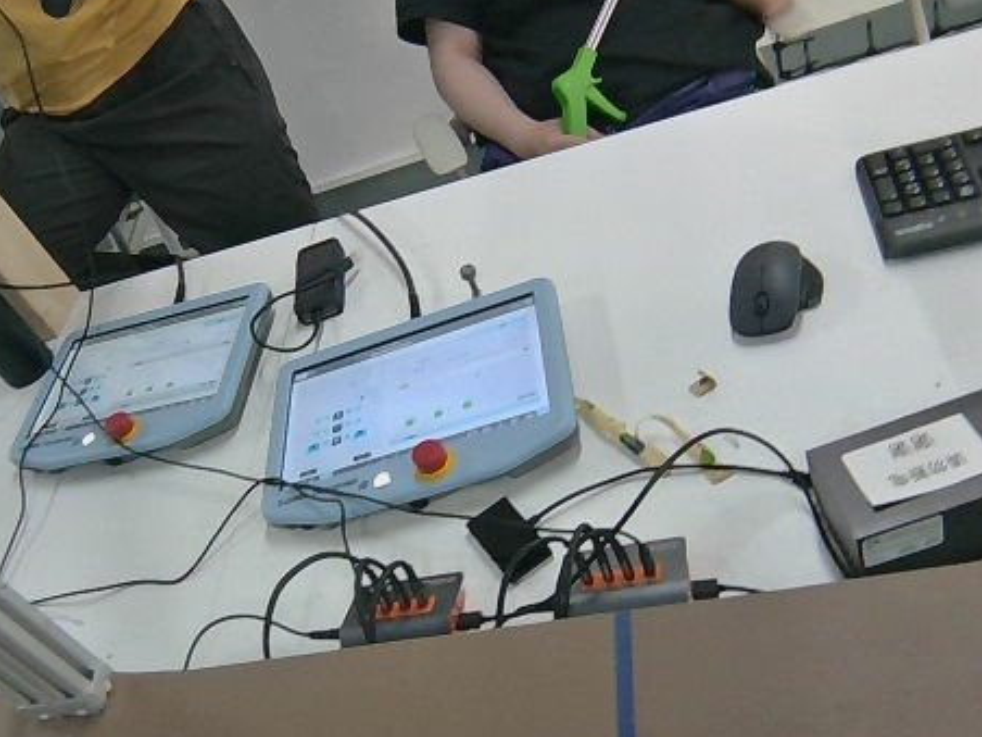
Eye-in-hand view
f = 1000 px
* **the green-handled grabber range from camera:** 134.4 cm
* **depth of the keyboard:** 84.4 cm
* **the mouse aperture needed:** 7.4 cm
